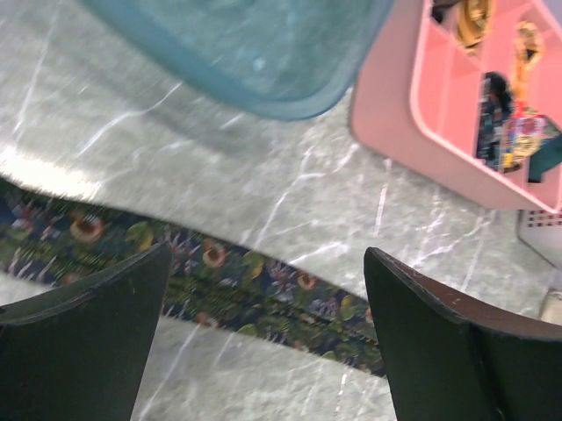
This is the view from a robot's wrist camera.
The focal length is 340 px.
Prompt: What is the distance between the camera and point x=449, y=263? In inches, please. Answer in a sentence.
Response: Point x=449, y=263 has a depth from the camera of 17.2 inches.

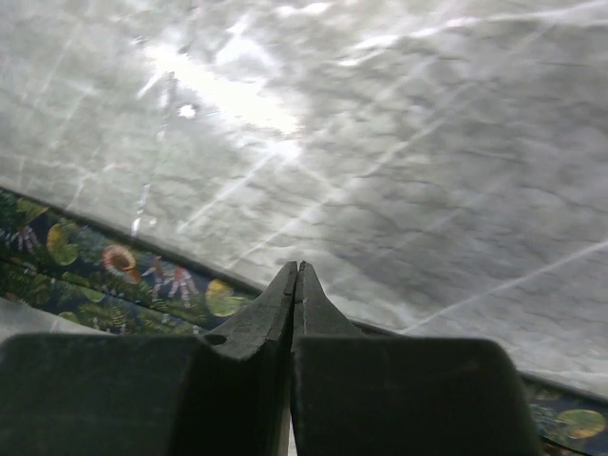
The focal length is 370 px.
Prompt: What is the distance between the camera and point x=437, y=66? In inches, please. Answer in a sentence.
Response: Point x=437, y=66 has a depth from the camera of 5.0 inches.

